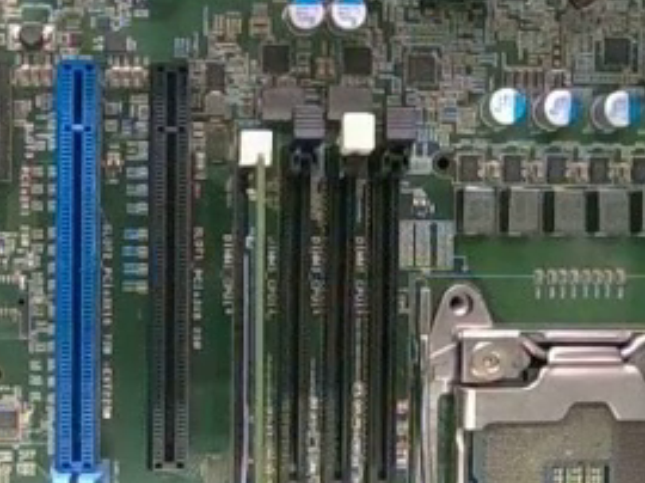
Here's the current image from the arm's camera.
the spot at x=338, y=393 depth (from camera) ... 217 mm
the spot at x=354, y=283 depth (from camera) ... 217 mm
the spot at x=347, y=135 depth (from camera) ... 199 mm
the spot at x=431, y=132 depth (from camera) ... 222 mm
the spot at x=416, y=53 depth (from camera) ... 220 mm
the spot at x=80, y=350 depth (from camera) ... 203 mm
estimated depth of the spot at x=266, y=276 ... 215 mm
